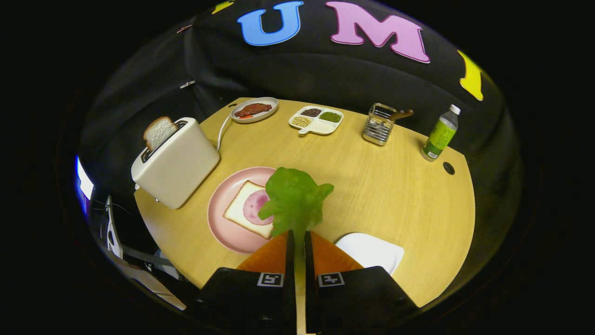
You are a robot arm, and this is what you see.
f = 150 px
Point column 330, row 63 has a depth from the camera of 40.7 centimetres.
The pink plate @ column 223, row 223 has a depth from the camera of 26.7 centimetres.
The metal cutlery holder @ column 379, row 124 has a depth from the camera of 35.6 centimetres.
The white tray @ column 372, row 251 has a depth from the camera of 22.5 centimetres.
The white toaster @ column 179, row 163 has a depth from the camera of 26.0 centimetres.
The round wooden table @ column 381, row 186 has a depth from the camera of 31.3 centimetres.
